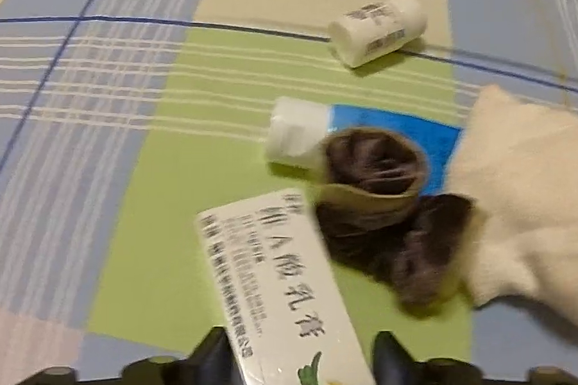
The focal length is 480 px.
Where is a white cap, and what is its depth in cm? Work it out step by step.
Position in the image: (299, 126)
Opposite edges: (291, 165), (304, 101)
Size in the image = √((304 − 291)² + (165 − 101)²) = 65 px
Real size ≈ 2.7 cm
Depth = focal length × real size ÷ size in the image = 480 × 2.7 ÷ 65 = 19.9 cm
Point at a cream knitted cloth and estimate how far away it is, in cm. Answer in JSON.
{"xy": [566, 224], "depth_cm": 15.4}
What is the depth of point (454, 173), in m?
0.182
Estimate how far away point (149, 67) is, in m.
0.230
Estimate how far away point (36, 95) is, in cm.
22.0
